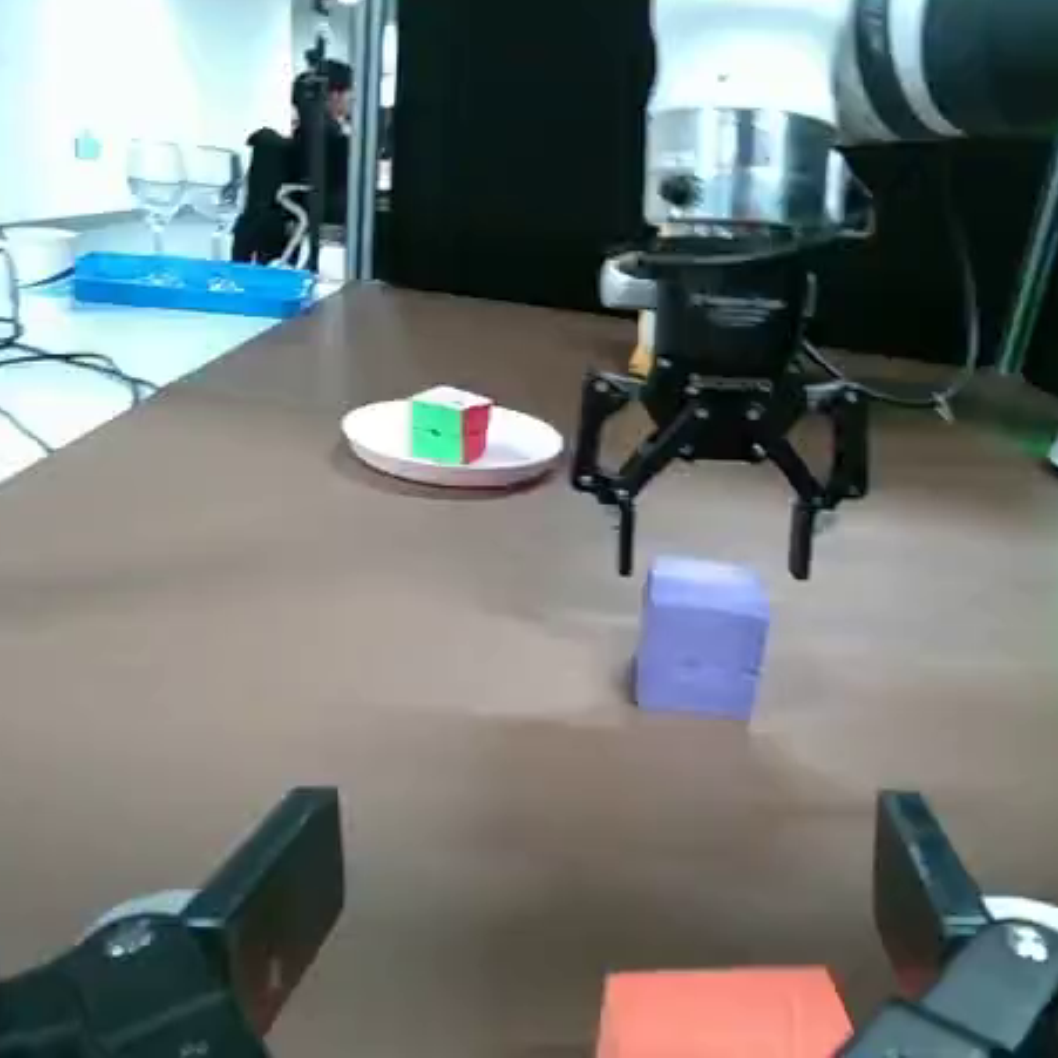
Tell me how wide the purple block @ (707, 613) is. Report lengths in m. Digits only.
0.059
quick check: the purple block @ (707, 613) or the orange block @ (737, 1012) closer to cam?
orange block
